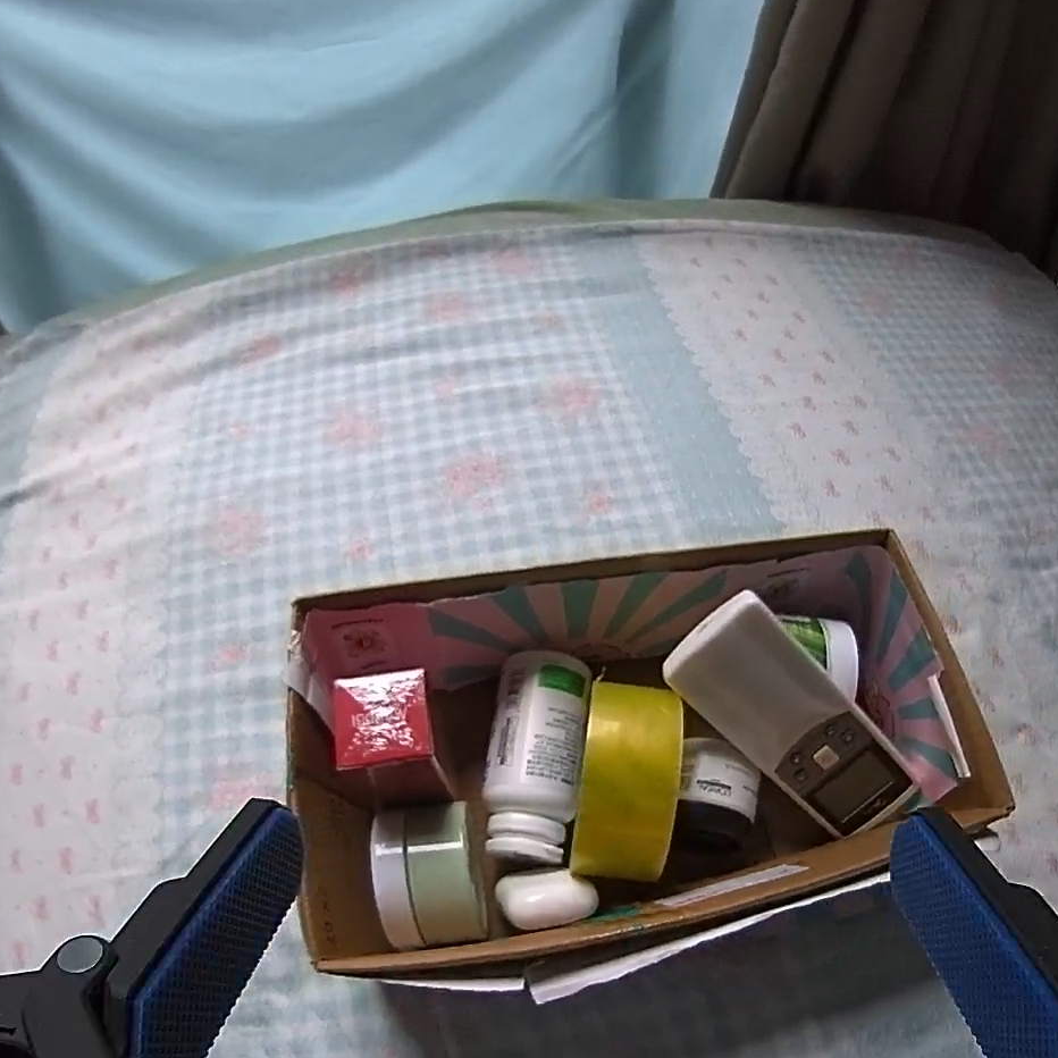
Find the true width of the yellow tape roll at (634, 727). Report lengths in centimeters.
4.2 cm
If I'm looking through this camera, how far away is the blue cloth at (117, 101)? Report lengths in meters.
0.548 m
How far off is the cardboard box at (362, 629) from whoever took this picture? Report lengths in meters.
0.335 m
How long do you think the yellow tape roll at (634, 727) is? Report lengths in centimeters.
8.8 cm
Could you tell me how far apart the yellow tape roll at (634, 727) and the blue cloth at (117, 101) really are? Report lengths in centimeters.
97.7 cm
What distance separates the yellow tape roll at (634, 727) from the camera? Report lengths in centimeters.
29.9 cm
